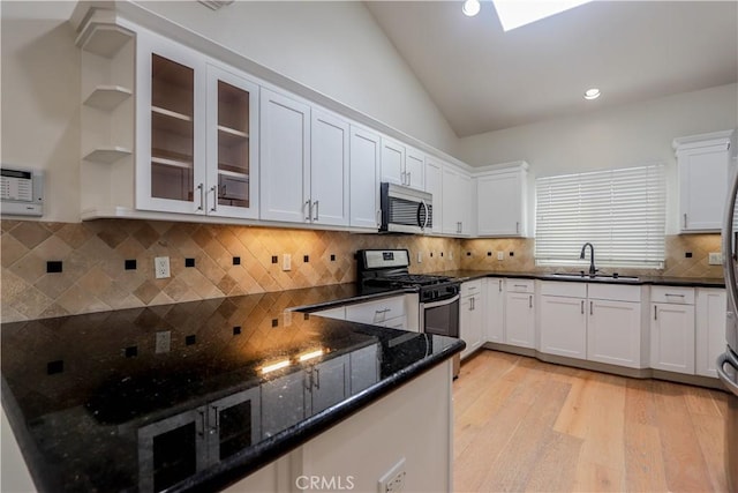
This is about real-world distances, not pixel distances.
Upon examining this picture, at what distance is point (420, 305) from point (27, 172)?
2.38 meters

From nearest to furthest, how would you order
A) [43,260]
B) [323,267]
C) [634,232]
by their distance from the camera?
[43,260] → [323,267] → [634,232]

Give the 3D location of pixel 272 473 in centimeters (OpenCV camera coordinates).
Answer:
(-18, 43, 66)

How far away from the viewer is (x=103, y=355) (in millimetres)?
1055

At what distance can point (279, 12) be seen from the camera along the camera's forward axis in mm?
2555

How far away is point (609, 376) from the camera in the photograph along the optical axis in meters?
3.31

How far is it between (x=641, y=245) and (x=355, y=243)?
306 cm

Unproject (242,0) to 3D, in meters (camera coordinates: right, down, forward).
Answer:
(-0.84, -1.64, 2.33)

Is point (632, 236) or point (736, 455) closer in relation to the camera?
point (736, 455)

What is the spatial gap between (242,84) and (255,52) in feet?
1.99

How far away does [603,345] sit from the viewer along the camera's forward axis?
3.37 meters

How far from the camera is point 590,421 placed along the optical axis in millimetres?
2447

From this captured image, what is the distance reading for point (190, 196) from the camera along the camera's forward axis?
1.75 meters

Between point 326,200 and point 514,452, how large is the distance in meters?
2.01

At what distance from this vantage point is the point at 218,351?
1.06 metres

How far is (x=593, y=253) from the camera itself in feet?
12.8

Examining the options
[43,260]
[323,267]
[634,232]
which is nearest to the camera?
[43,260]

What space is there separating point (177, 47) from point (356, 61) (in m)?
1.95

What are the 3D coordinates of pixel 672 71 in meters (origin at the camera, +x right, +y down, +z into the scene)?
(2.87, -1.65, 3.29)

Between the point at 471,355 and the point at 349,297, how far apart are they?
216cm

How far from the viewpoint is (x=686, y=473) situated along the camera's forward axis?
74.9 inches

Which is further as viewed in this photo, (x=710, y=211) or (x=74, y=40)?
(x=710, y=211)

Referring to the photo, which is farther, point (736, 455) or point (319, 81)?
point (319, 81)
